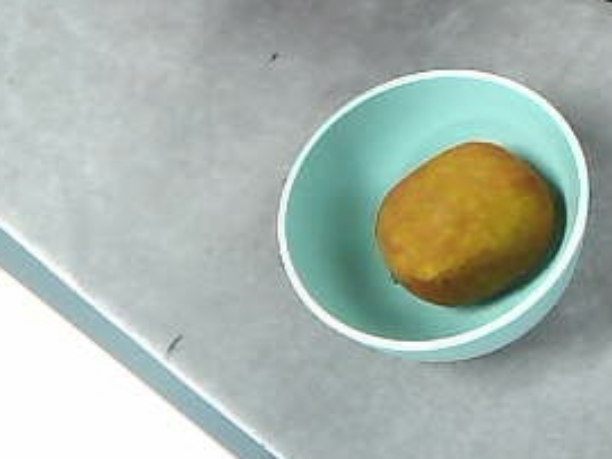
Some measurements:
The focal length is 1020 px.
Distance of the desk located at <120, 64> from the lens? Answer: ~56.1 centimetres
If I drew a straight line from the desk located at <120, 64> to the spot at <394, 342>, how long would it be? Answer: ~26.8 centimetres
Is the spot at <477, 145> out past 90 centimetres from the camera? Answer: No
Work out whether the spot at <249, 374> or the spot at <513, 328> is the more distant one. Answer: The spot at <249, 374>
How far off is the spot at <168, 283> from whoever took this picture? Answer: ~48.3 centimetres
